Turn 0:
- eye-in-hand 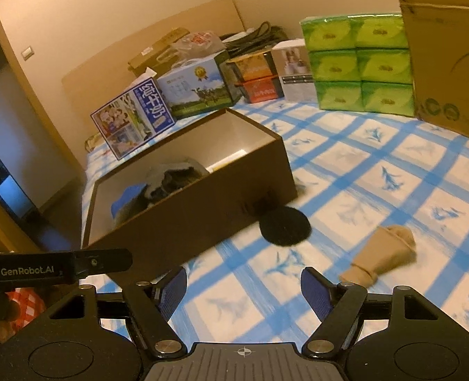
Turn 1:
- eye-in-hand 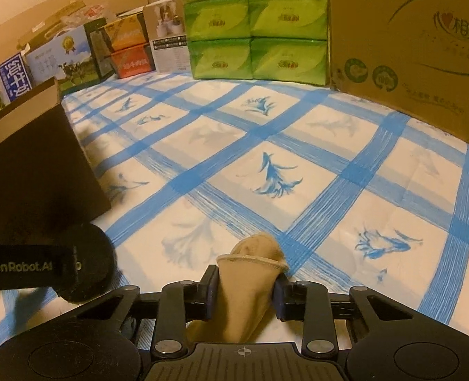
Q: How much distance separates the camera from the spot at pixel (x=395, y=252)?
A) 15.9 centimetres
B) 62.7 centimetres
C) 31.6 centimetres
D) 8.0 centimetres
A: A)
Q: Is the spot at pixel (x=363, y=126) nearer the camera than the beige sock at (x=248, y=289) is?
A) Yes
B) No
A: B)
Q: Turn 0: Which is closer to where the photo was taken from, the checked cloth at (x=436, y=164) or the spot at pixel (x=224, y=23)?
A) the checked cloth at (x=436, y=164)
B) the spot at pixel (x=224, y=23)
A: A)
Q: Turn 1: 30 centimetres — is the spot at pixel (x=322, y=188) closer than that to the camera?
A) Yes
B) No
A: A)
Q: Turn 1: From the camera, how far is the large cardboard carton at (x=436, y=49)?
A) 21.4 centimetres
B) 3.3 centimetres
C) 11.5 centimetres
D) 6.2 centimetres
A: A)
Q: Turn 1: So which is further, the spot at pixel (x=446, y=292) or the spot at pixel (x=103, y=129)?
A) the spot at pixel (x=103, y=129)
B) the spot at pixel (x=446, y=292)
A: A)
